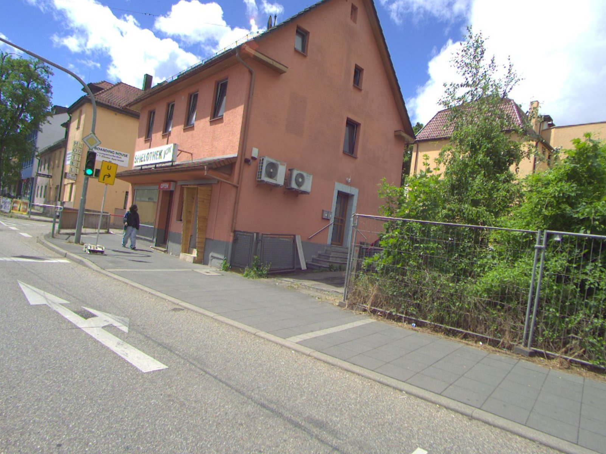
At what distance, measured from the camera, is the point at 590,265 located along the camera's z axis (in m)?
5.73

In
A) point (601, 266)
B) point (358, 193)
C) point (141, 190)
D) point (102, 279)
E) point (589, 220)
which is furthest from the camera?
point (141, 190)

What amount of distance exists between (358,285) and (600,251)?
14.0 ft

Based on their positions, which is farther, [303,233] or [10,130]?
[10,130]

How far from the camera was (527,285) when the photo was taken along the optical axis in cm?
592

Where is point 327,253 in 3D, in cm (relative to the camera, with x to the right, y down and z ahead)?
(93, 97, 1431)

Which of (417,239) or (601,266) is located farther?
(417,239)

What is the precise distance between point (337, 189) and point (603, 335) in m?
10.1

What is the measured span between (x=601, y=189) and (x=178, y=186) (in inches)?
516

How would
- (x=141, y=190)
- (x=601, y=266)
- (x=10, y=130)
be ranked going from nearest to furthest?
(x=601, y=266), (x=141, y=190), (x=10, y=130)

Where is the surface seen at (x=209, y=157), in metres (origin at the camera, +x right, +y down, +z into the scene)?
(-3.20, -2.28, 13.09)

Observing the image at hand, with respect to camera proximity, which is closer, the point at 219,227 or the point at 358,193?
the point at 219,227

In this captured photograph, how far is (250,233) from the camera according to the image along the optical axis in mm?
11220

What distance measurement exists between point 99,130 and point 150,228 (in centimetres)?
1581

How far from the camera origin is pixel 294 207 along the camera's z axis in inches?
524

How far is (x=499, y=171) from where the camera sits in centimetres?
874

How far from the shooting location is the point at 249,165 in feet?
39.3

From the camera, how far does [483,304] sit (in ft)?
20.6

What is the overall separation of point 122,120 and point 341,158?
2160 centimetres

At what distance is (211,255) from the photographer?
478 inches

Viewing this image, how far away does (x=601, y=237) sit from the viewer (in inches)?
223

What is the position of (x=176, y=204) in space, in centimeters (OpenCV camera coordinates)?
(-485, -85, 1467)

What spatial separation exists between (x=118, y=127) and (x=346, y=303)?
89.8ft
